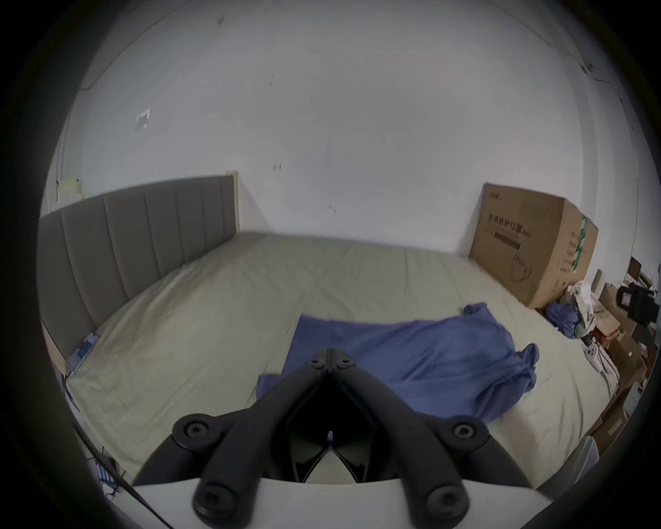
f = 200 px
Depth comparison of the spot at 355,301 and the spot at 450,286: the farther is the spot at 450,286.
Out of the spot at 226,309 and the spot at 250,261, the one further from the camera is the spot at 250,261.
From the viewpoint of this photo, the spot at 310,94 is 81.2 centimeters away.
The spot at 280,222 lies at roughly 113.9 centimeters from the camera.
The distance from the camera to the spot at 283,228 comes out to 115.4 centimeters.
